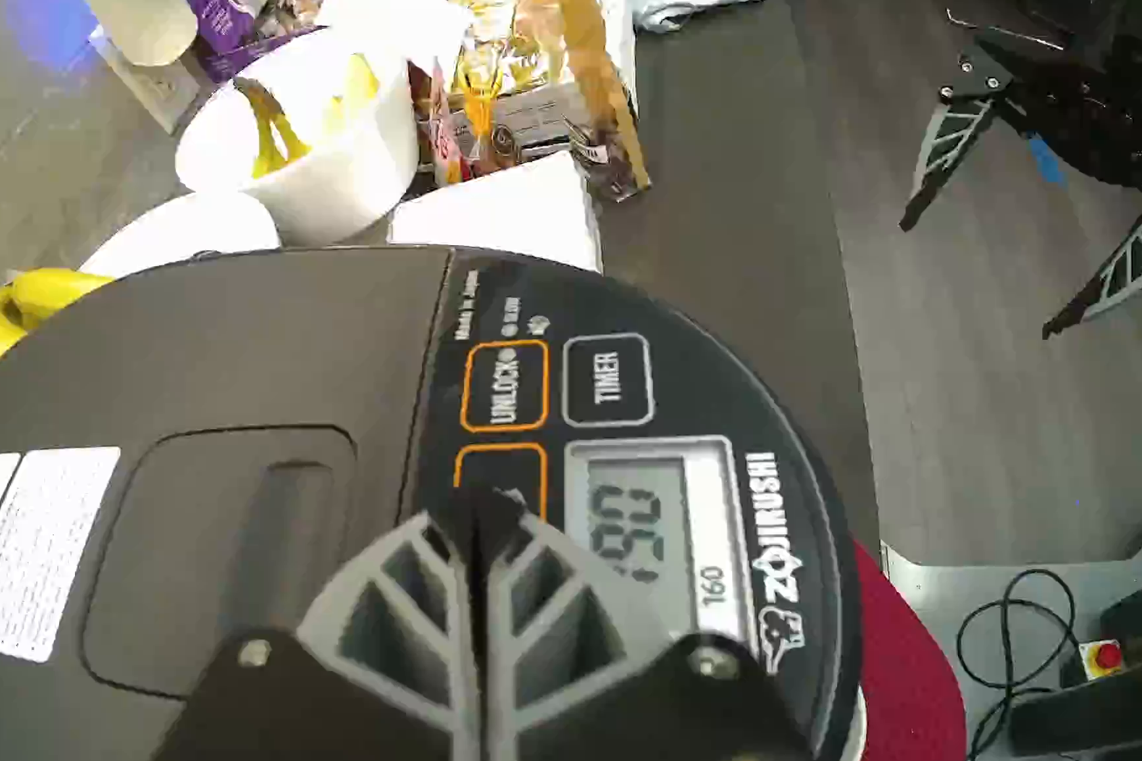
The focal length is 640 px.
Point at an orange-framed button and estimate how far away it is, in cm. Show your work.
Position in the image: (504, 466)
Edge pixels: (454, 478), (546, 481)
Apparent size = √((546 - 454)² + (481 - 478)²) = 92 px
Physical size ≈ 1.8 cm
Depth = focal length × physical size / apparent size = 640 × 1.8 / 92 = 12.5 cm
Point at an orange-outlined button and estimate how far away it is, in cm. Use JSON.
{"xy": [499, 344], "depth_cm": 14.0}
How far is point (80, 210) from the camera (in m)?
0.516
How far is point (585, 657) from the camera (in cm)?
8.5
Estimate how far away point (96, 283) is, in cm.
37.8
